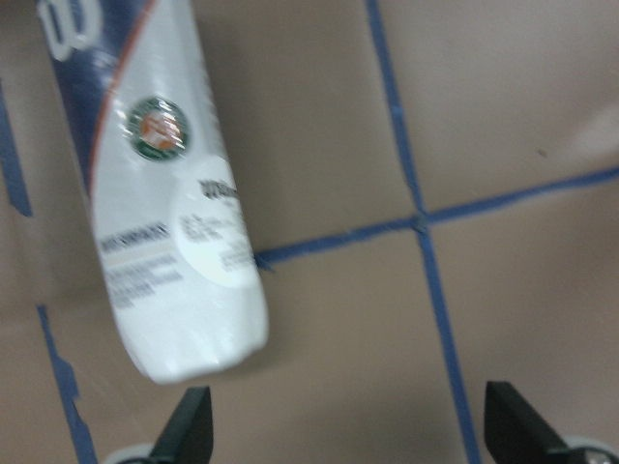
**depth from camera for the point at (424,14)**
roughly 30.1 cm

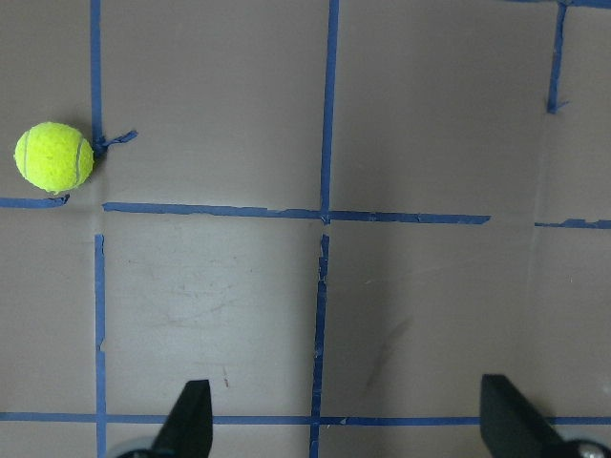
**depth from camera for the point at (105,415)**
roughly 49.5 cm

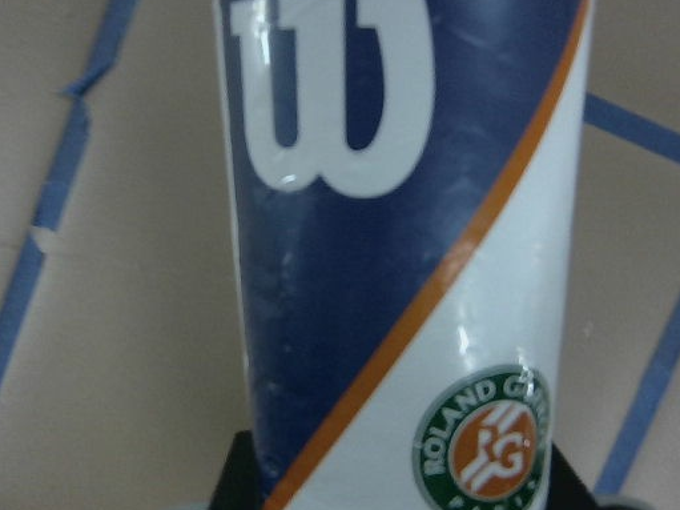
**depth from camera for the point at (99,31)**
roughly 22.1 cm

